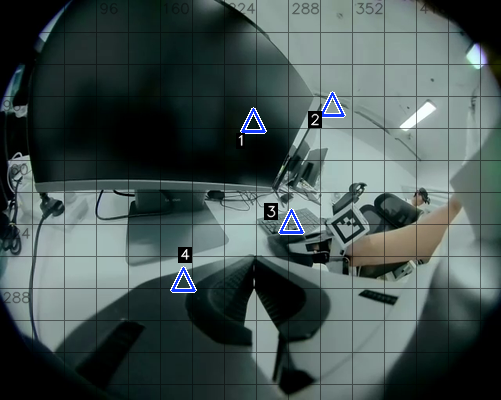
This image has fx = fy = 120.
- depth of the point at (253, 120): 20.4 centimeters
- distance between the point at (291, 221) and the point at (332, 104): 493.9 centimeters
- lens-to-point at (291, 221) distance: 45.1 centimeters
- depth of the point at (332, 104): 295.1 centimeters
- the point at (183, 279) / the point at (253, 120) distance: 25.3 centimeters
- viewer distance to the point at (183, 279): 5.6 centimeters
